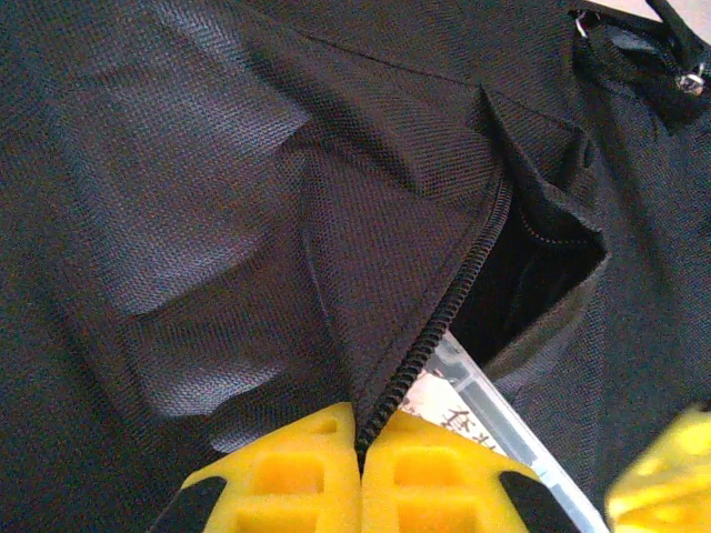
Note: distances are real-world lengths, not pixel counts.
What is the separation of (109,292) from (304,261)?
1.83 inches

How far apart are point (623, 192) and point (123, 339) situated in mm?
193

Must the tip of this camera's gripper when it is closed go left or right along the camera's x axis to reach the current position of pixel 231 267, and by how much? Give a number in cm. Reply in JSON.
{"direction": "left", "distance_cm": 3.2}

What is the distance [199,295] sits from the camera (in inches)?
4.11

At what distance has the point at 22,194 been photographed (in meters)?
0.10

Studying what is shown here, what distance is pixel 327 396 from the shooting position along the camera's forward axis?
0.11 meters

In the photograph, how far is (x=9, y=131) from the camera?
97mm

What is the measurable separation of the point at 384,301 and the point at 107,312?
0.07m

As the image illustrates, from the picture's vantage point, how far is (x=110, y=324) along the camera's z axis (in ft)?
0.33

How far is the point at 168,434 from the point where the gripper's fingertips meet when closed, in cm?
4.9

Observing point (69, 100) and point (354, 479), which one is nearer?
point (354, 479)

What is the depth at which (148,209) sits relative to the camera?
0.10 meters

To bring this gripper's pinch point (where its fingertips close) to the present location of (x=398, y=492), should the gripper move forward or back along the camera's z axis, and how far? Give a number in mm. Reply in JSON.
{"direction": "back", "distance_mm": 34}

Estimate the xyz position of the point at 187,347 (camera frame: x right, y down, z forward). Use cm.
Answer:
(-4.1, 2.0, 10.5)

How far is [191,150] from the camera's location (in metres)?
0.10

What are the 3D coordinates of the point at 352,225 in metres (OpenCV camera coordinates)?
(-0.001, -0.009, 0.103)

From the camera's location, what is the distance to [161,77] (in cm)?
10.0

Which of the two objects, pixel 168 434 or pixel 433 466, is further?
pixel 168 434

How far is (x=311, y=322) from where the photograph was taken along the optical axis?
114 mm

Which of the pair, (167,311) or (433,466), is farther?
(167,311)

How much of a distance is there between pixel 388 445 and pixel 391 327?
0.02 metres

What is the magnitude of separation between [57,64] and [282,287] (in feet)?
0.23

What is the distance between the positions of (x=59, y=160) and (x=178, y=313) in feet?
0.14

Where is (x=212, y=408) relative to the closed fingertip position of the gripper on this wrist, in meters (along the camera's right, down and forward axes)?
(-0.037, 0.000, 0.012)

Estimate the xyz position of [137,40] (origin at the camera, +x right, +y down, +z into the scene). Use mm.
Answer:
(-49, -50, 97)
